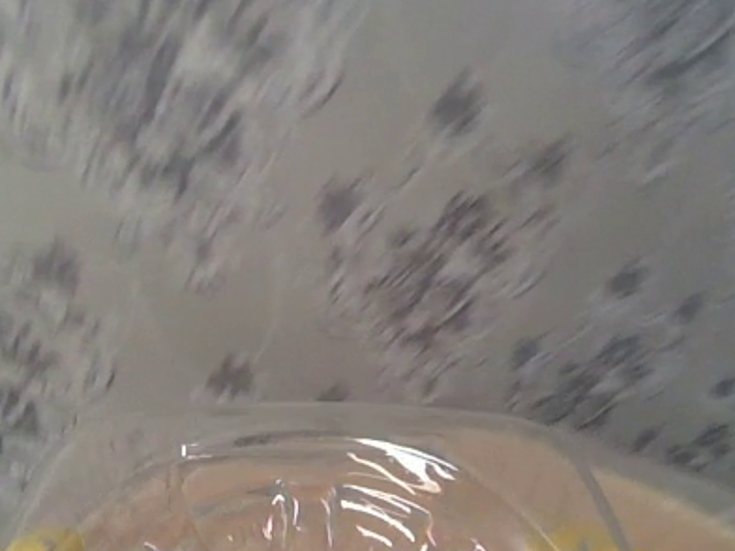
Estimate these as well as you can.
Compare the depth of the spot at (690, 465) and the spot at (355, 45); which is closer to the camera? The spot at (355, 45)
Tell me the distance from the camera to the spot at (623, 23). (in m) 0.16 m
Kindly provide the distance between the spot at (494, 227) and the spot at (623, 23). (in m) 0.05 m
How far is the spot at (164, 317) from the spot at (355, 45) (m)? 0.07 m
How far does the spot at (295, 137) lie from the point of view of this shot (m)? 0.15 m
Tell me how far it is between the spot at (507, 227) and the spot at (690, 465). (in m) 0.17 m
Estimate the distance between the camera and the spot at (494, 227). (in m) 0.19 m
What distance separates the spot at (164, 317) from the camera (m)? 0.17 m
